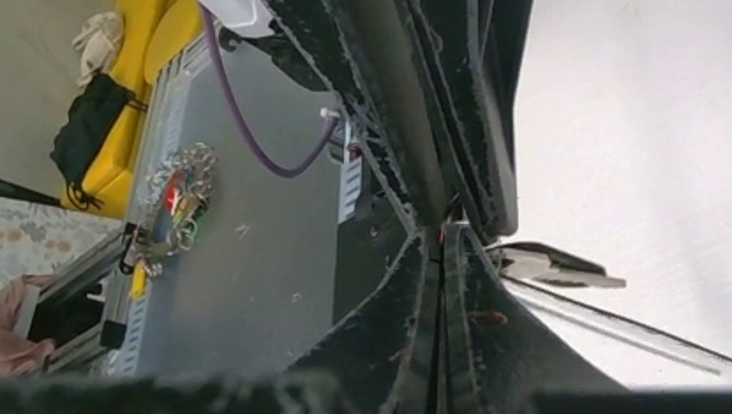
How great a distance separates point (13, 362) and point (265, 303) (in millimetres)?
517

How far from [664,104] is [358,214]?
27.3 cm

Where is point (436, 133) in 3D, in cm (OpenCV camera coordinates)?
(1.4, -1.4, 14.5)

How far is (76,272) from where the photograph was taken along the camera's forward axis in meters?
1.03

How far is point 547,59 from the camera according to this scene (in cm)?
51.4

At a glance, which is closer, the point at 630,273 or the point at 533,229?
the point at 630,273

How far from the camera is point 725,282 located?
35.9 centimetres

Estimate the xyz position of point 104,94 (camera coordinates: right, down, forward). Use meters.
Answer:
(-0.874, -0.386, 2.658)

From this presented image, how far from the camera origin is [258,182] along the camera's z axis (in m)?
0.78

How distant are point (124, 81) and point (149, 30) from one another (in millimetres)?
205

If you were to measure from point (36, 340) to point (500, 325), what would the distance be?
108.1 cm

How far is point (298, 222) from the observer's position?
2.266 ft

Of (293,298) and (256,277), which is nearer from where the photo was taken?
(293,298)

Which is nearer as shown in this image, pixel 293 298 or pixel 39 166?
pixel 293 298

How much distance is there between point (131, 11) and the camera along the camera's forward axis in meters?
2.99

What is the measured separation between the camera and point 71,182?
104.97 inches

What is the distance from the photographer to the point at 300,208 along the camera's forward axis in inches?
27.38

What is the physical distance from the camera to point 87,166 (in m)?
2.62

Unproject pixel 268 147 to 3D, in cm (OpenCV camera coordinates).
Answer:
(-9.6, -6.2, 78.7)

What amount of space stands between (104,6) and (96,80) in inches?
20.80

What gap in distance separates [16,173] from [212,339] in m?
2.25

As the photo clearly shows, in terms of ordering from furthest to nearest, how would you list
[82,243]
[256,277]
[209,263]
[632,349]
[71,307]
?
[82,243] → [71,307] → [209,263] → [256,277] → [632,349]

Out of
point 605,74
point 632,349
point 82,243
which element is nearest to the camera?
point 632,349
